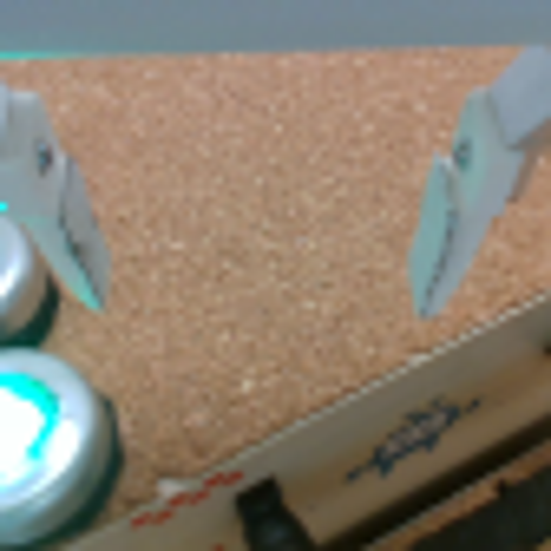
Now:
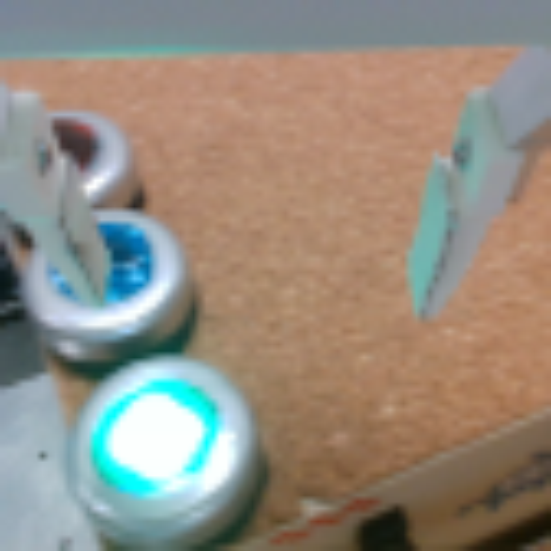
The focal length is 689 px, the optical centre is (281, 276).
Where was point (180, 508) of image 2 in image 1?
[17, 500]
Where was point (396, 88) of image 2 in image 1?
[264, 67]
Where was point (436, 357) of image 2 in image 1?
[294, 330]
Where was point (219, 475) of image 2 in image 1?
[60, 463]
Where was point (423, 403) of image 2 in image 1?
[280, 375]
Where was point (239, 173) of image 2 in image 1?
[105, 161]
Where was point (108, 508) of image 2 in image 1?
out of view
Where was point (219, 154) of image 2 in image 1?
[85, 142]
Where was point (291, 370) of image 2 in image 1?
[152, 354]
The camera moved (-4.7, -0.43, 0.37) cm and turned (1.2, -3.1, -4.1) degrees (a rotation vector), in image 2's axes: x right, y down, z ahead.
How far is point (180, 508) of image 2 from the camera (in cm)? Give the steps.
Same point in image 1: (17, 500)
Lens distortion: small
Without the rotation = (17, 500) rotated by (-1.2, 3.1, 4.1) degrees = (42, 494)
Shift in x = 42 - 180 = -138 px
Pixels from centre = 42 - 281 = -239 px
Depth = (focal length · move right - pixels from centre · move ahead) / shift = (689 · (-4.7) - (-239) · 0.37) / (-138) = (-3238.3 - (-88.43)) / (-138) = -3149.87 / (-138) = 22.8 cm
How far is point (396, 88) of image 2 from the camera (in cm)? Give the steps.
Same point in image 1: (264, 67)
Lens distortion: small
Without the rotation = (264, 67) rotated by (-1.2, 3.1, 4.1) degrees = (316, 83)
Shift in x = 316 - 396 = -80 px
Pixels from centre = 316 - 281 = 35 px
Depth = (focal length · move right - pixels from centre · move ahead) / shift = (689 · (-4.7) - 35 · 0.37) / (-80) = (-3238.3 - 12.95) / (-80) = -3251.25 / (-80) = 40.6 cm
